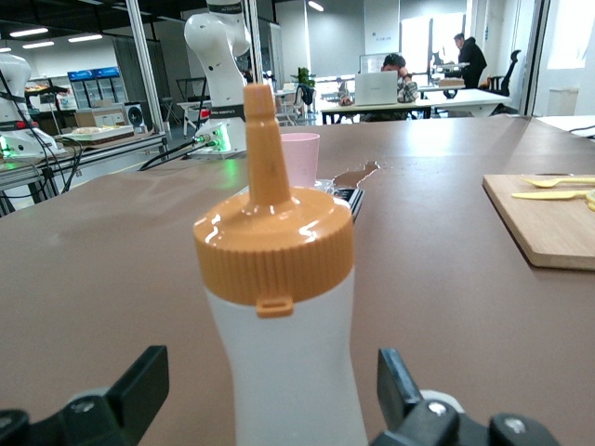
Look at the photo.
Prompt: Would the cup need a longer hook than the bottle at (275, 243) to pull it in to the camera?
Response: Yes.

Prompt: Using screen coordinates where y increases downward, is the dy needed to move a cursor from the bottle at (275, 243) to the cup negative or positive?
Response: Negative.

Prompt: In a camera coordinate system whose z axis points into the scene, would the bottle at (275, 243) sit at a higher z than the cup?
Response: No.

